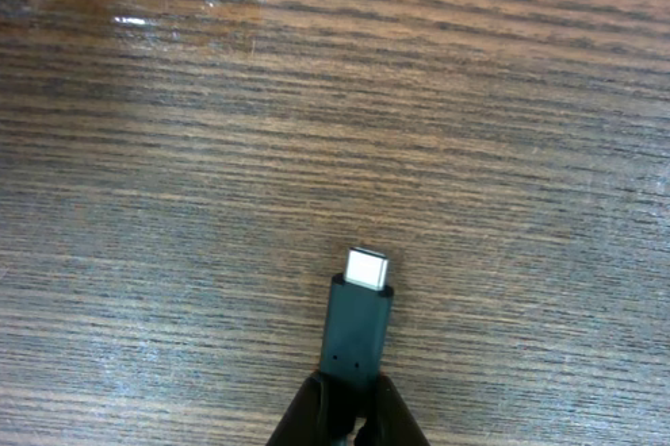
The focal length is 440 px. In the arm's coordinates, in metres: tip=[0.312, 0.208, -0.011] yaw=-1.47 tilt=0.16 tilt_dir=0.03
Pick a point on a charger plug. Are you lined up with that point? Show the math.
Charger plug: at (360, 325)
Where the gripper would land: (348, 396)
Offset right in the image ≈ 0.002 m
Offset up in the image ≈ 0.019 m
Image right, in the arm's axes = (cos(yaw), sin(yaw)) = (cos(-1.47), sin(-1.47)) = (0.101, -0.995)
Image up, in the arm's axes = (-sin(yaw), cos(yaw)) = (0.995, 0.101)
Move = offset right * image right + offset up * image up = 0.002 * (0.101, -0.995) + 0.019 * (0.995, 0.101) = (0.019, 0.000) m
New position = tip + move = (0.312, 0.208) + (0.019, 0.000) = (0.331, 0.208) m
Length of the move = sqrt(0.019^2 + 0.000^2) = 0.019 m
Lined up (within 0.02 m)? 0.019 < 0.02, so yes
